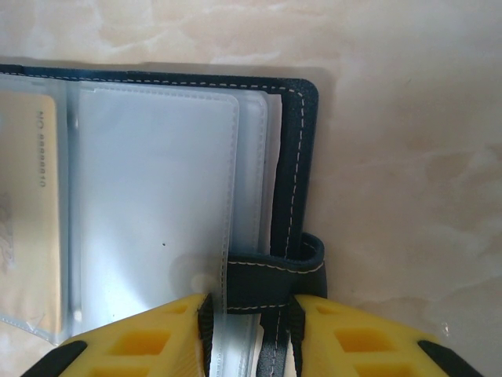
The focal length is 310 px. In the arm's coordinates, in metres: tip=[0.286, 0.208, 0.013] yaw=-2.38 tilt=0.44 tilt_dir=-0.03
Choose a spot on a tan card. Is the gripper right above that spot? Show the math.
Tan card: pixel (30, 247)
Where the gripper would land: (253, 308)
Gap right in the image ≈ -0.082 m
Gap up in the image ≈ 0.013 m
Image right, in the arm's axes = (cos(yaw), sin(yaw)) = (cos(-2.38), sin(-2.38)) = (-0.724, -0.690)
Image up, in the arm's axes = (-sin(yaw), cos(yaw)) = (0.690, -0.724)
Move = gap right × image right + gap up × image up = -0.082 × (-0.724, -0.690) + 0.013 × (0.690, -0.724) = (0.068, 0.047) m
Target = tip + move = (0.286, 0.208) + (0.068, 0.047) = (0.354, 0.255) m
Distance to move = √(0.068² + 0.047²) = 0.083 m
Lined up (within 0.02 m)? 0.083 ≥ 0.02, so no
